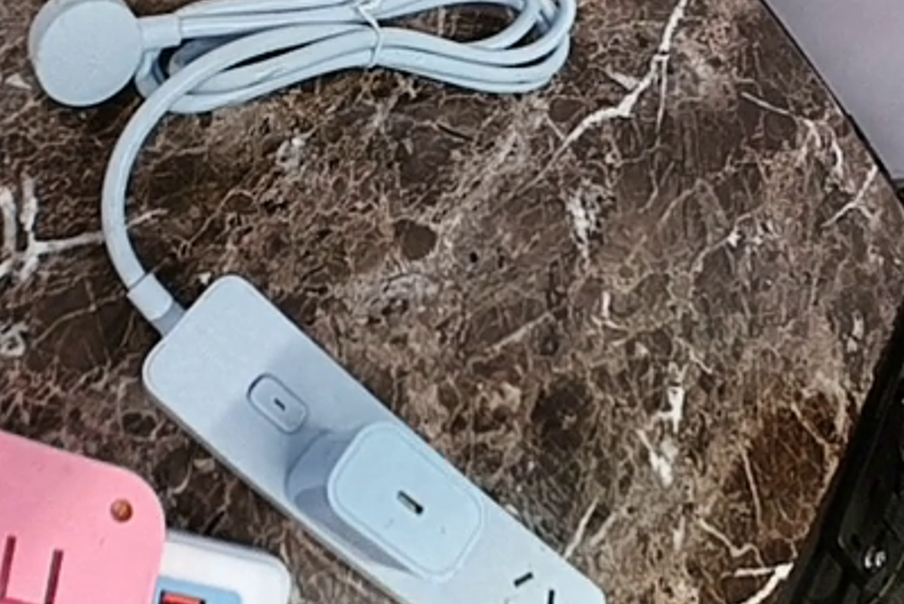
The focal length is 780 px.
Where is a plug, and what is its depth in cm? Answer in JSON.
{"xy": [396, 496], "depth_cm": 18.9}
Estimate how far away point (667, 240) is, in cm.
35.0
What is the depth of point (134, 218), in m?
0.226
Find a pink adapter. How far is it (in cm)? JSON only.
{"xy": [39, 541], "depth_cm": 15.9}
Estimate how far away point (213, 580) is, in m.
0.195
